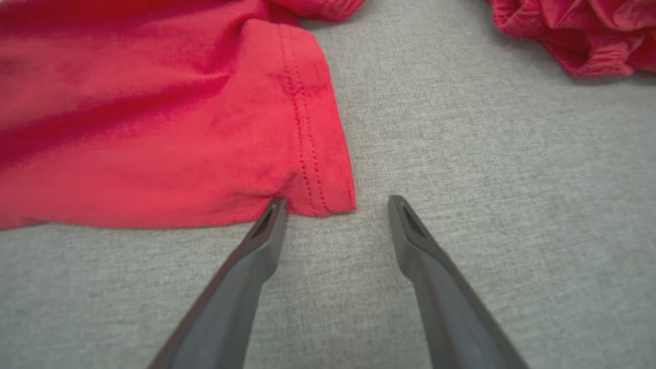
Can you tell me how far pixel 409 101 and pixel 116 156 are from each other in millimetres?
139

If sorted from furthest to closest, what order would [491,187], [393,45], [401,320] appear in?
[393,45], [491,187], [401,320]

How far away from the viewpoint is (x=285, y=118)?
10.3 centimetres

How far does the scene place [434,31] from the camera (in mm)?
158

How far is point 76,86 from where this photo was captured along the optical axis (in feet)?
0.337

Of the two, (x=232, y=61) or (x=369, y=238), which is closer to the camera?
(x=369, y=238)

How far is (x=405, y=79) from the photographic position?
13.7 centimetres

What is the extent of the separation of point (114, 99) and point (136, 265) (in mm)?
73

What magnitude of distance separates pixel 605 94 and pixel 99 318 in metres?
0.265

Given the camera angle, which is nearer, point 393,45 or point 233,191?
point 233,191

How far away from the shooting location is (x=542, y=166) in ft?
0.372

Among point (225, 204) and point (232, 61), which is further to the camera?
point (232, 61)

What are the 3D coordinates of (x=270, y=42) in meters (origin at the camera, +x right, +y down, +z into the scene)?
(-0.025, -0.063, 0.112)

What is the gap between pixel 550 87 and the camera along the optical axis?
5.33 inches

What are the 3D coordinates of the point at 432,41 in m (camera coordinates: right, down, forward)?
(0.065, -0.087, 0.153)

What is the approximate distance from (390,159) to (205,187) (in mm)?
80

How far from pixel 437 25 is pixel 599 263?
154 millimetres

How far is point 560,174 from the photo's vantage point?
0.112 metres

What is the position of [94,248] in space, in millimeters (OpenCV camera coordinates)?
(-94, 27, 99)

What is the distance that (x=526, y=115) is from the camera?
126 millimetres

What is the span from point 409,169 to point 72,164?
148 millimetres

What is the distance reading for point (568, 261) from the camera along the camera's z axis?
0.316 ft

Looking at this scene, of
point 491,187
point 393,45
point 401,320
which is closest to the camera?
point 401,320
